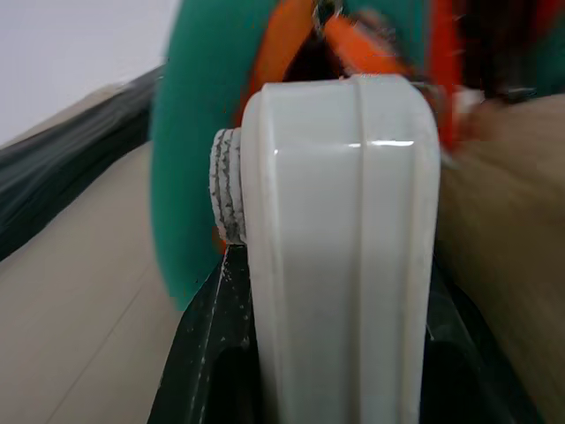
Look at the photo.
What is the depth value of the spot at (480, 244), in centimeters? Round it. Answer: About 7 cm
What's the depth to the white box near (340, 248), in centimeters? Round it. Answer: About 6 cm
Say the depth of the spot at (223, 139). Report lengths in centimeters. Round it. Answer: About 7 cm
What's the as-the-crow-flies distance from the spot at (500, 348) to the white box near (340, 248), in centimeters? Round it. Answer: About 3 cm
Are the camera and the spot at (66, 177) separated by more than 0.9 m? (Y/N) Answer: N
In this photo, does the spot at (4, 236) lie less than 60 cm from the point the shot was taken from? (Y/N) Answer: Y
